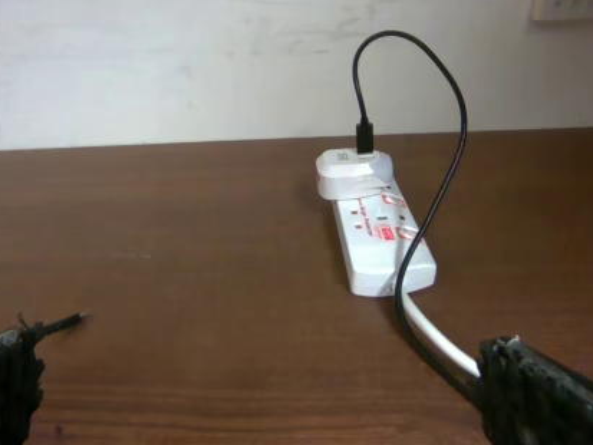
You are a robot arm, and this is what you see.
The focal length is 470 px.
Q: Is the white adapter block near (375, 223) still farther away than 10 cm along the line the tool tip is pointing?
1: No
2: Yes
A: 2
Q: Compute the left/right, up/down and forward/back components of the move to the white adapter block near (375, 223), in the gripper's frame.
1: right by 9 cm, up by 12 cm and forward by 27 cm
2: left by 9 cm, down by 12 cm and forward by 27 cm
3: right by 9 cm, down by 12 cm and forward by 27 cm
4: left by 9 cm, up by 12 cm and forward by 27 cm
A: 3
